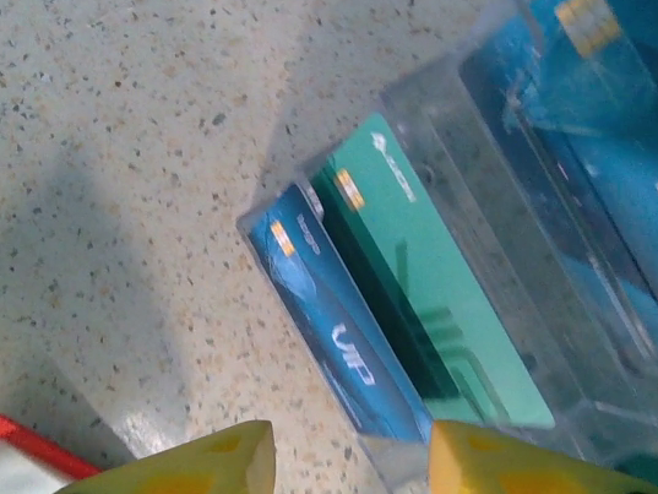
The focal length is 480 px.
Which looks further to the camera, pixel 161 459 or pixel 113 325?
pixel 113 325

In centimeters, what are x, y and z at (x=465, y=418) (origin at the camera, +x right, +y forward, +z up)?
(3.9, 13.6, -5.0)

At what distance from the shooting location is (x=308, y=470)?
18.0cm

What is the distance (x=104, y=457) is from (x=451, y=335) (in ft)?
0.47

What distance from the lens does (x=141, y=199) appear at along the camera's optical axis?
186 millimetres

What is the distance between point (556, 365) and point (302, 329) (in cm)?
9.0

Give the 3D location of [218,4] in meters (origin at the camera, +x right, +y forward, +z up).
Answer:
(-0.042, 0.189, 0.093)

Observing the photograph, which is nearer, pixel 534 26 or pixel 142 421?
pixel 534 26

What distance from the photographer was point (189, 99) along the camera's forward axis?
187mm

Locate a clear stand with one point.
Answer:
(441, 102)

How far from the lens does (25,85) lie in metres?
0.19

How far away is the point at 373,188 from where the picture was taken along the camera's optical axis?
0.13 metres

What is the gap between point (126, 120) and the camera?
7.38 inches

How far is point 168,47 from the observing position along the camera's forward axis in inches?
7.42

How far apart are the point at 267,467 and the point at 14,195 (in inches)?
6.33

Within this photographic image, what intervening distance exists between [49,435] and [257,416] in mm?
80

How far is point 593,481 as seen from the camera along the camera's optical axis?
0.06 metres

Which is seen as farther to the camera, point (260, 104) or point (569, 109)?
point (260, 104)
